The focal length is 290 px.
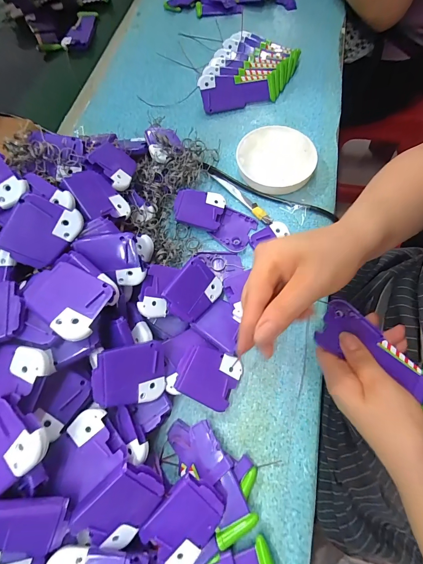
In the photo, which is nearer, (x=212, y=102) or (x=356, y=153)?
(x=212, y=102)

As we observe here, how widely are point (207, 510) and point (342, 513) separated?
0.767 ft

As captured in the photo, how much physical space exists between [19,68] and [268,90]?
0.64 m

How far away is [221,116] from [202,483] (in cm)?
46.7

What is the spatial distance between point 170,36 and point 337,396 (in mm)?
647

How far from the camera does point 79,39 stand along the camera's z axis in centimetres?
53.3

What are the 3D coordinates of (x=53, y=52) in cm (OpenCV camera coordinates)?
(-30.6, -45.0, 54.3)

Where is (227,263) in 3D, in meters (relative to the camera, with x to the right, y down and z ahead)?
(0.021, -0.025, 0.359)

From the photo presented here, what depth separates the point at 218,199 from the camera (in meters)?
0.37

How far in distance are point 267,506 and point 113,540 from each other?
0.13 metres

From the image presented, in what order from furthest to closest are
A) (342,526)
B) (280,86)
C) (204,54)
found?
1. (204,54)
2. (280,86)
3. (342,526)

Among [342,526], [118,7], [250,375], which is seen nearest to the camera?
[250,375]

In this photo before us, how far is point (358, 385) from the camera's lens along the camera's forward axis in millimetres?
247

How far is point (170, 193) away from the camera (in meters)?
0.38

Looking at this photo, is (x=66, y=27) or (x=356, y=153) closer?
(x=66, y=27)

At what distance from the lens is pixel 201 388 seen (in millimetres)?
295

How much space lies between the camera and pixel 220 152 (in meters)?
0.41

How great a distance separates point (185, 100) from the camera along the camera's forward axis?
1.473ft

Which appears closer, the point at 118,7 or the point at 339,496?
the point at 339,496

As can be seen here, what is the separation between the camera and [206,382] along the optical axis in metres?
0.30

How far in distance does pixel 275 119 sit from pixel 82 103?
0.32m

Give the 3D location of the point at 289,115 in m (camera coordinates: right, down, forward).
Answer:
(0.125, -0.266, 0.426)

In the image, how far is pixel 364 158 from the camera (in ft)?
4.04
